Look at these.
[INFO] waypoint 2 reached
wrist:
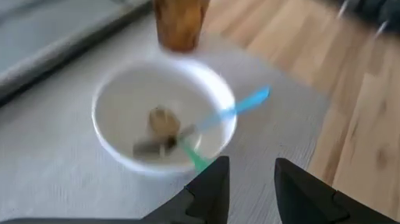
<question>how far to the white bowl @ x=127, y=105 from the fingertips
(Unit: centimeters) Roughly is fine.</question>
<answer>24</answer>
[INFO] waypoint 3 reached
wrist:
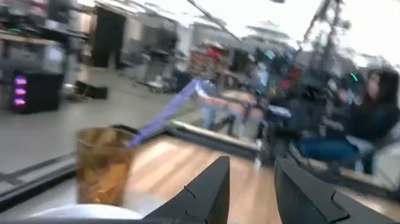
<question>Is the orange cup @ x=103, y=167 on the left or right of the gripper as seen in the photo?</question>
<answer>left</answer>
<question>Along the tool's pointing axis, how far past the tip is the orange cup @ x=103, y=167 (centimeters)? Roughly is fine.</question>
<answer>22</answer>
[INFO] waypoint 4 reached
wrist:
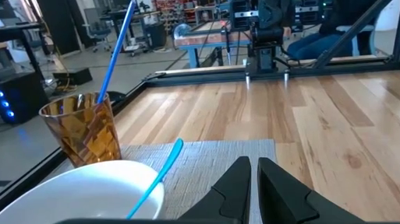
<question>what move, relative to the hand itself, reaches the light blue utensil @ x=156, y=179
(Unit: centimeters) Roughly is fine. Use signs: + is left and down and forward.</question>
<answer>[9, 8, 12]</answer>
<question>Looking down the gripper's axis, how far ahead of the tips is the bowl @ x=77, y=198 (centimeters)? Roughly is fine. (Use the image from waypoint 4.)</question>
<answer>13</answer>
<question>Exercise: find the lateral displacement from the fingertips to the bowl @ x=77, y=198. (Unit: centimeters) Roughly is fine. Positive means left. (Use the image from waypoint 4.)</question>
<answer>18</answer>
